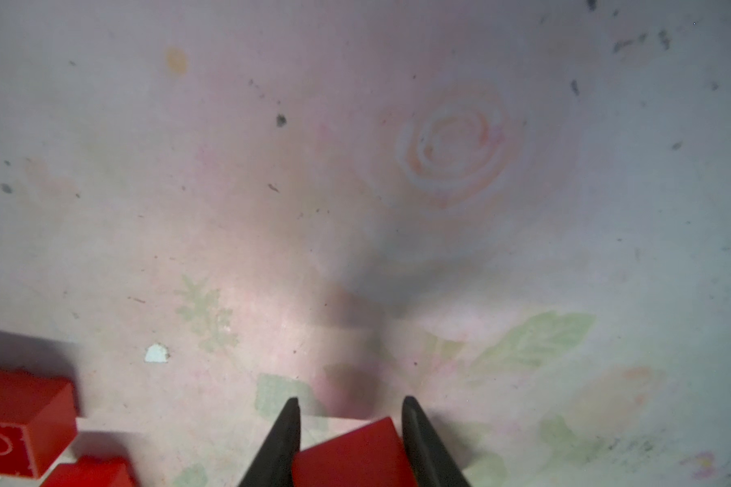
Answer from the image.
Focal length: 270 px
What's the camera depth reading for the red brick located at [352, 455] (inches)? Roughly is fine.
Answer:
3 in
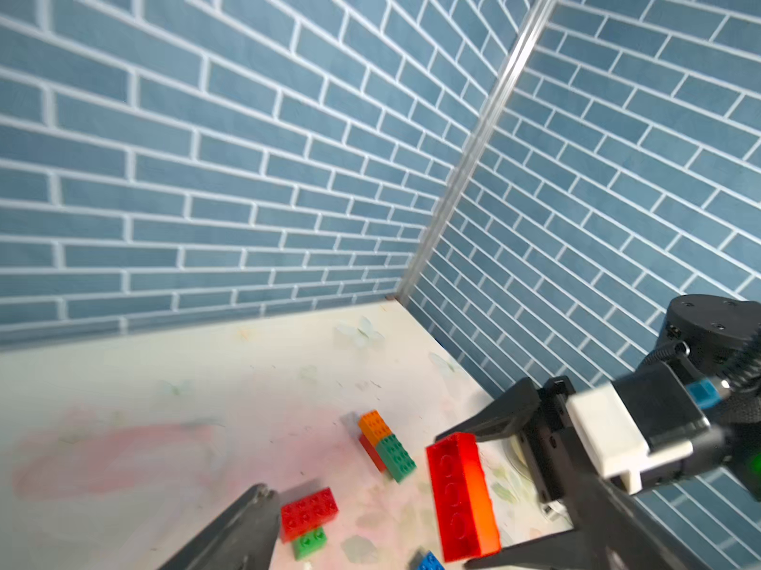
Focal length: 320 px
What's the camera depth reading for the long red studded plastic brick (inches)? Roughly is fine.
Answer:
7 in
